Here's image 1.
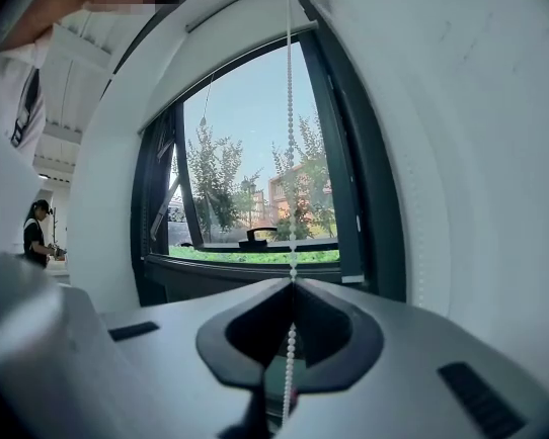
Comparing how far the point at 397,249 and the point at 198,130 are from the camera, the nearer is the point at 397,249.
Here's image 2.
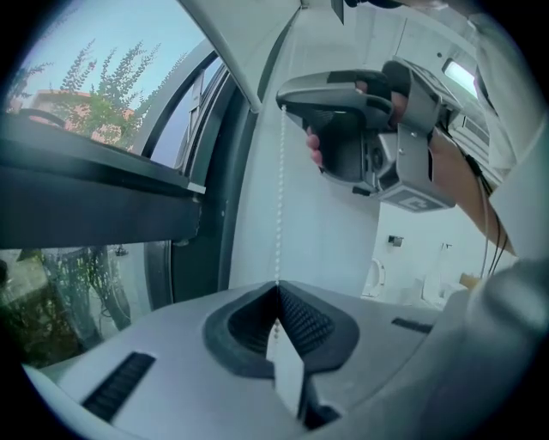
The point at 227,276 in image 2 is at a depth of 0.217 metres.
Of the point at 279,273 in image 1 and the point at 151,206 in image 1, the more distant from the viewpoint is the point at 151,206 in image 1.
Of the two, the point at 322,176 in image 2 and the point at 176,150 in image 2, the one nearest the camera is the point at 322,176 in image 2.
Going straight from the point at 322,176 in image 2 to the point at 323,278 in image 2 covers 0.160 metres.
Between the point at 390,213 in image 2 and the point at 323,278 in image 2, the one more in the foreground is the point at 323,278 in image 2.
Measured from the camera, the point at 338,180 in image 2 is 0.126 metres away.
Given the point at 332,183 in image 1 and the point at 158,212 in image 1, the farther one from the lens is the point at 158,212 in image 1.
